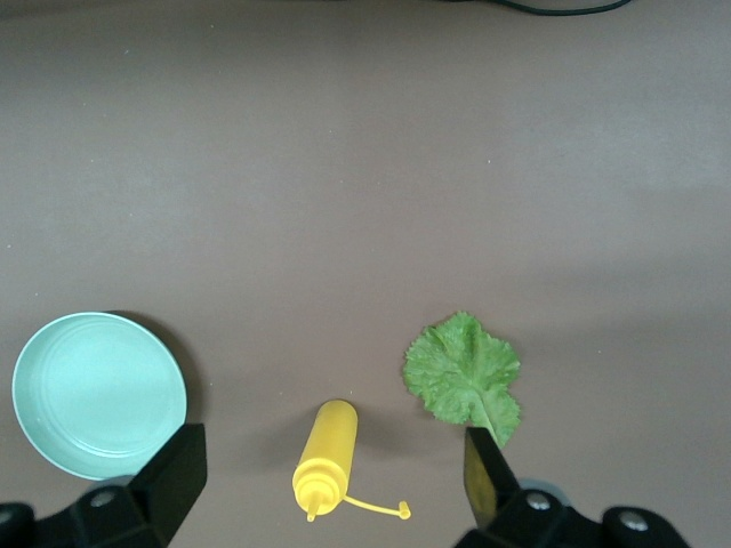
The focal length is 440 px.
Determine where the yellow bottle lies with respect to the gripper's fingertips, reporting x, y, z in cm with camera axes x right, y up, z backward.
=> (-2.8, -10.8, -20.0)
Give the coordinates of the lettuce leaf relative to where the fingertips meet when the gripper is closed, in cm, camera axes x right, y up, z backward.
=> (11.2, -4.4, -32.1)
